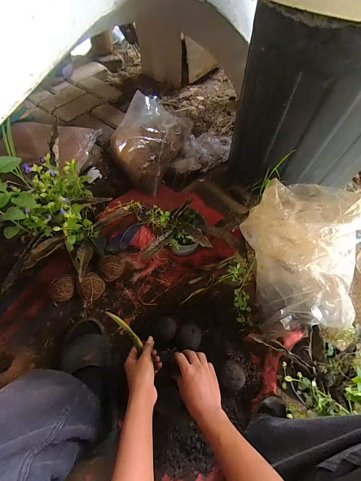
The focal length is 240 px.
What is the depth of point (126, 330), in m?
0.51
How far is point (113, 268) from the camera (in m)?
0.65
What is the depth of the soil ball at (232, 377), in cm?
55.3
